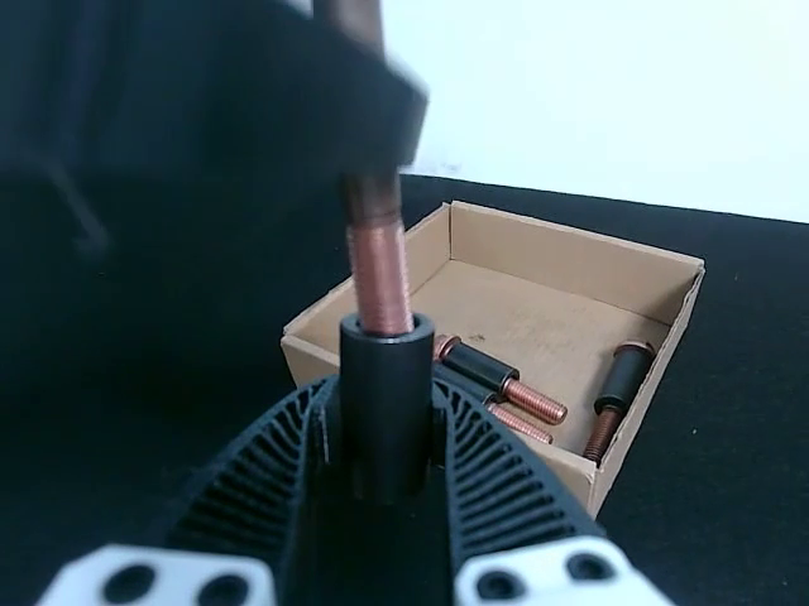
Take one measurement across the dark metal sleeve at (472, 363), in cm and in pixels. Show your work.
True size ≈ 3.3 cm
Endpoints: (448, 351), (505, 379)
Size in pixels = √((505 − 448)² + (379 − 351)²) = 64 px
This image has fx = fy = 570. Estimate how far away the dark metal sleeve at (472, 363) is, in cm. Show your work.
Depth = focal length × true size ÷ size in pixels = 570 × 3.3 ÷ 64 = 29.4 cm
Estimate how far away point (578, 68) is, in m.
0.380
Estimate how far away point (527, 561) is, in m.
0.077
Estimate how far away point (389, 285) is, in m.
0.108
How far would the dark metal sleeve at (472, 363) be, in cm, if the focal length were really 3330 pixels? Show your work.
Depth = focal length × true size ÷ size in pixels = 3330 × 3.3 ÷ 64 = 171.7 cm
